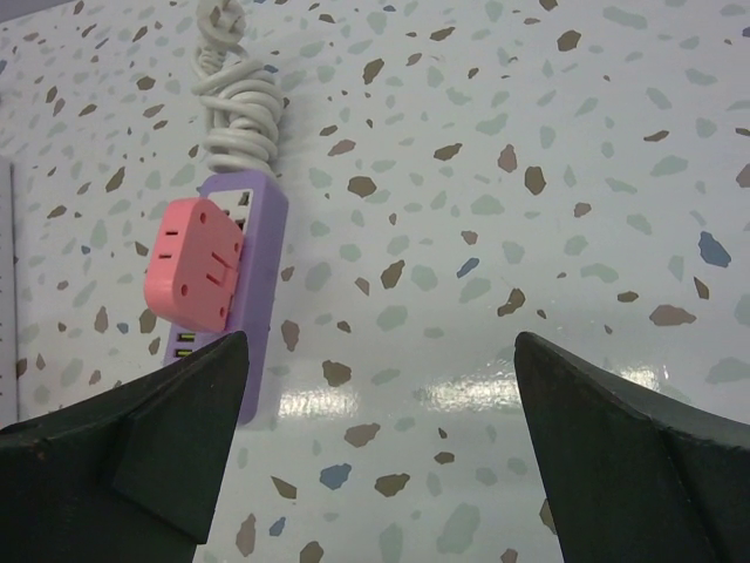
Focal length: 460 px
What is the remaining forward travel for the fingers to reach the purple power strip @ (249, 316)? 7.9 centimetres forward.
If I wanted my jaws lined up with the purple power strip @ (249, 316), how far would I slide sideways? Roughly 7.8 centimetres left.
